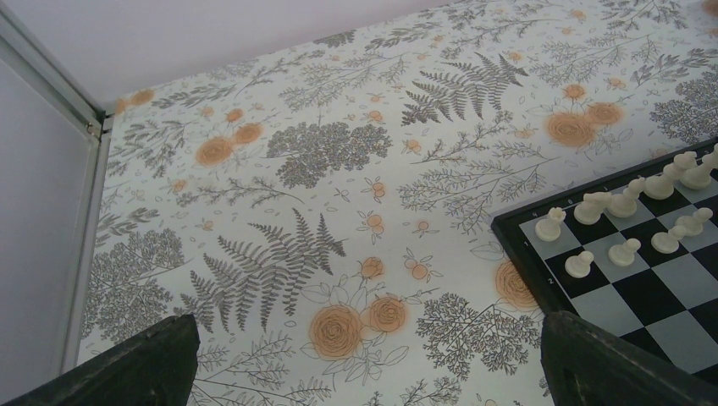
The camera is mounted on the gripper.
What's the depth to the spot at pixel (383, 326) in inches? Just the number.
Answer: 10.7
distance from camera to the spot at pixel (397, 266) in inches? Just the number.
Answer: 11.7
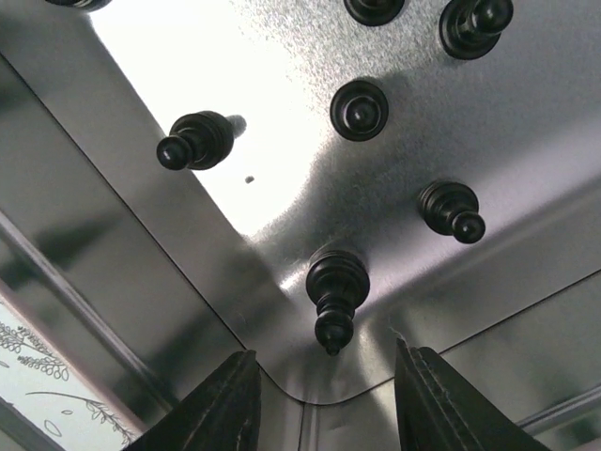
What's the depth to the spot at pixel (331, 250) in inches? Just the number.
Answer: 5.0
distance from camera to the spot at pixel (248, 212) in inches? Just the number.
Answer: 5.0
